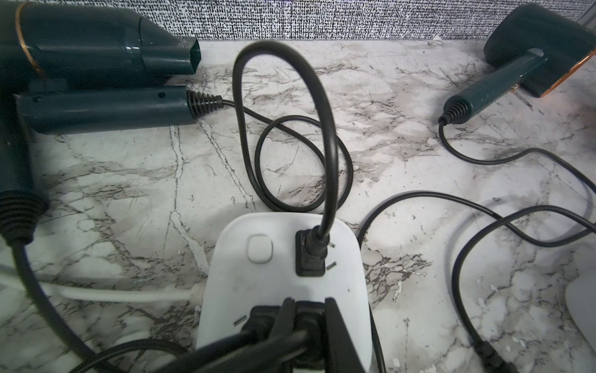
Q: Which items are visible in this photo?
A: Dark green hair dryers, a white power strip, black plugs and cords, a white cord, and dark gripper fingers are visible.
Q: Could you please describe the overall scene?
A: A white power strip sits on a white and grey marble-patterned surface, with black cords plugged into it and dark gripper fingers at the bottom edge. Dark green hair dryers lie toward the left and the upper right, with their black cords trailing across the surface. A grey textured material runs along the top of the view.
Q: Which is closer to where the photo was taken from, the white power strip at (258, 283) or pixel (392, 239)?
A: the white power strip at (258, 283)
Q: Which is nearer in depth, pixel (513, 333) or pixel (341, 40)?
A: pixel (513, 333)
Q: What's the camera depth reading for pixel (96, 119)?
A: 6.9 in
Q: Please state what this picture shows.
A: The picture shows dark green hair dryers and a white power strip with black plugs inserted, all resting on a marble-patterned surface.
